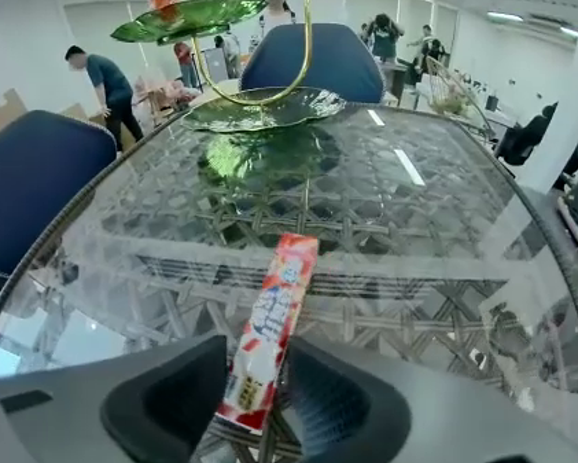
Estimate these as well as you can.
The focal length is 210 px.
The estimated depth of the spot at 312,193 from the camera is 21 centimeters.
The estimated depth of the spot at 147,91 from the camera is 234 centimeters.
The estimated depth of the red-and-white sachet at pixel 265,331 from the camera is 10 centimeters.
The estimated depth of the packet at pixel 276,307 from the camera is 11 centimeters.
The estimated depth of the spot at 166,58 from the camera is 341 centimeters.
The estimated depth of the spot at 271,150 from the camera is 28 centimeters.
